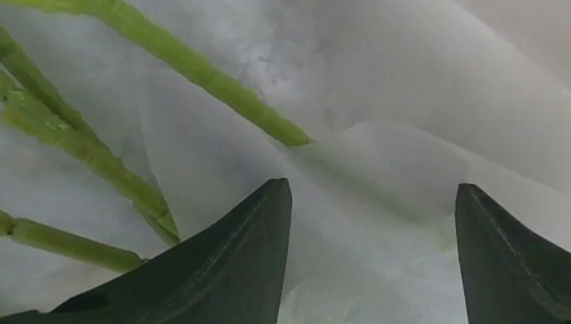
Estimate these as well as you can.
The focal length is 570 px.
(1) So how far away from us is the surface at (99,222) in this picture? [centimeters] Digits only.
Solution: 14.4
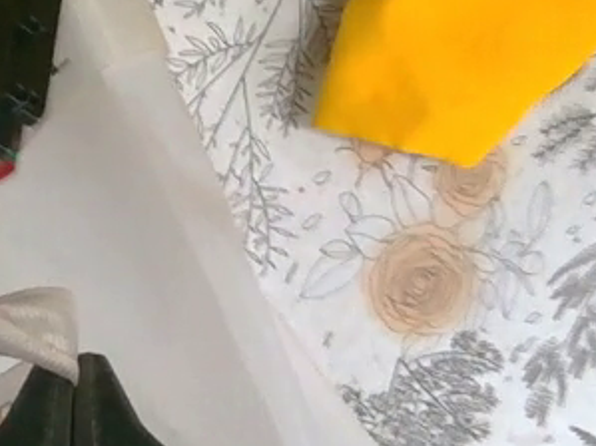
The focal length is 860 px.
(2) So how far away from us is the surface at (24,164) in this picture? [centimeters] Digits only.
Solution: 25.9
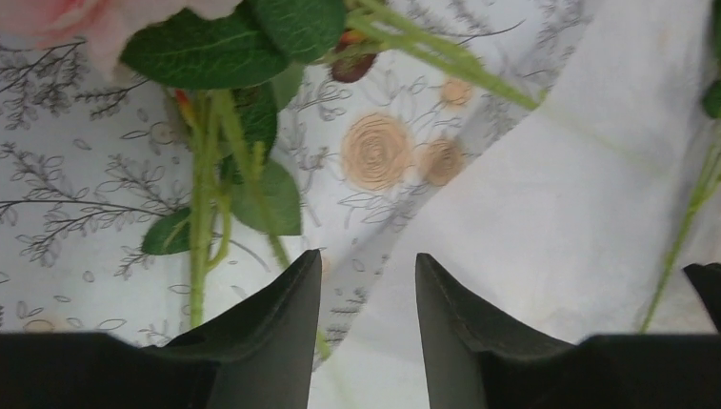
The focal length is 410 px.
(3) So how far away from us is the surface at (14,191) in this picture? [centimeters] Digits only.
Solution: 15.2
